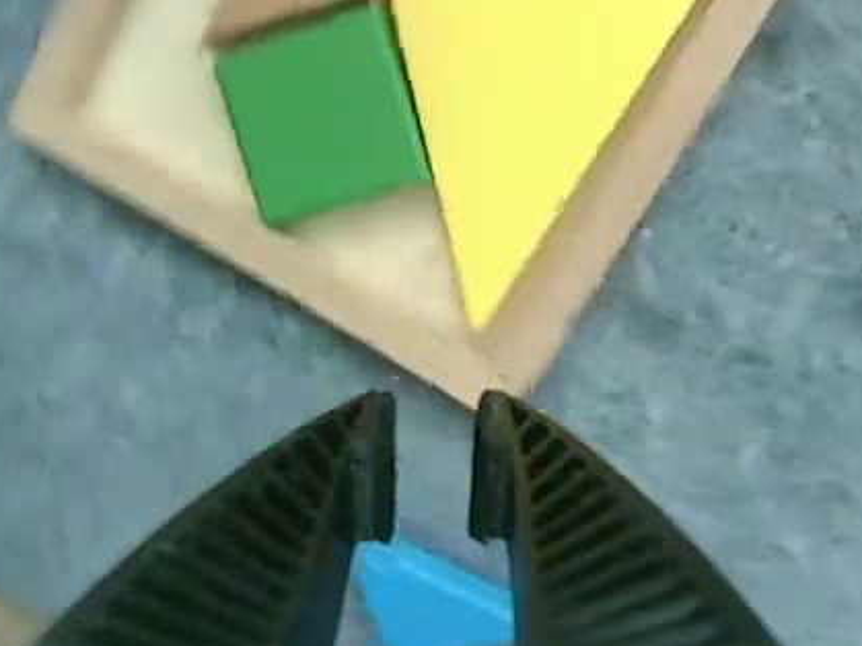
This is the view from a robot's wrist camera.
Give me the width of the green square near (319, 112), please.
Width-wise, the green square near (319, 112) comes in at 3.4 centimeters.
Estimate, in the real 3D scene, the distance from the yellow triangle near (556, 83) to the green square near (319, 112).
The green square near (319, 112) lies at a distance from the yellow triangle near (556, 83) of about 4.5 centimeters.
